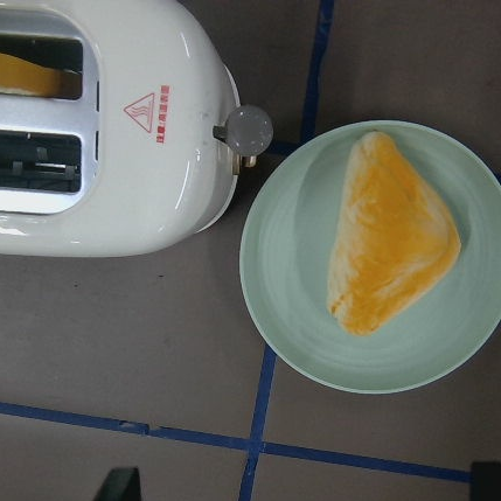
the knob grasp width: 24 mm
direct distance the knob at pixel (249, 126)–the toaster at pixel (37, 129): 98 mm
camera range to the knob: 260 mm
